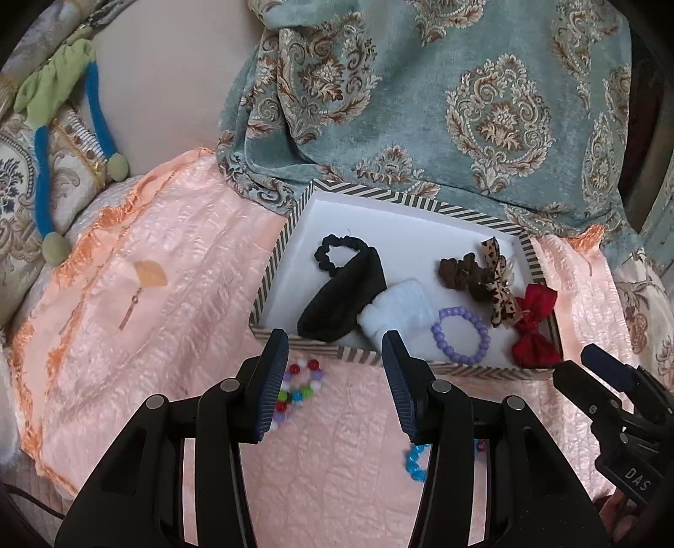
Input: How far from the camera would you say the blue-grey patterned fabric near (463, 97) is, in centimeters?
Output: 30.0 cm
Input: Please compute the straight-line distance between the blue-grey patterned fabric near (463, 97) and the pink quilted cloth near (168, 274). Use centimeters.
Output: 49.5 cm
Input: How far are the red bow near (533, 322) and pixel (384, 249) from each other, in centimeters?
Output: 20.5 cm
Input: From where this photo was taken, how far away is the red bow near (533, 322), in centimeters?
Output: 23.1 cm
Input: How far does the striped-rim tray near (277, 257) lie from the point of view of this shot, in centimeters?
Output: 26.4 cm
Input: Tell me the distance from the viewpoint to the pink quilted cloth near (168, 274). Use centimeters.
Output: 27.5 cm
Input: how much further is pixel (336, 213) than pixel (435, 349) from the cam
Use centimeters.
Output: 11.4 cm
